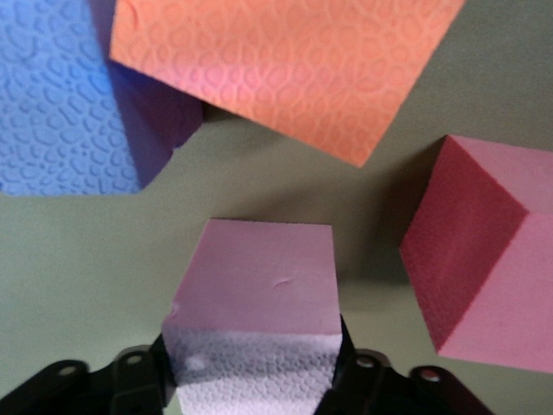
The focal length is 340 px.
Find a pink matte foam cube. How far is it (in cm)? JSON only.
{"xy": [477, 248], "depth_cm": 10.3}
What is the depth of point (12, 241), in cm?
17.8
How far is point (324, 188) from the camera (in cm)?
15.0
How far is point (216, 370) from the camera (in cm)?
12.0
